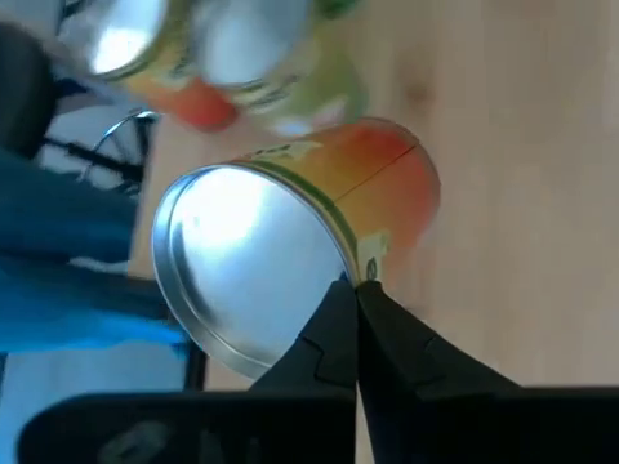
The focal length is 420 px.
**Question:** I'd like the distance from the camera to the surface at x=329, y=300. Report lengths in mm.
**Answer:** That's 88 mm.

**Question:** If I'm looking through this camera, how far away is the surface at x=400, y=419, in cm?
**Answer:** About 6.5 cm.

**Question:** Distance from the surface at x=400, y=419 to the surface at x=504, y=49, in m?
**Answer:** They're about 0.418 m apart.

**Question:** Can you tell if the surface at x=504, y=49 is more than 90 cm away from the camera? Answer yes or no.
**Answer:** no

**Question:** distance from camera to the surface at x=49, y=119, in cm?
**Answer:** About 92.5 cm from the camera.

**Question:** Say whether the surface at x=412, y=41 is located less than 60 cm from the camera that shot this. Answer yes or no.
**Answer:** yes

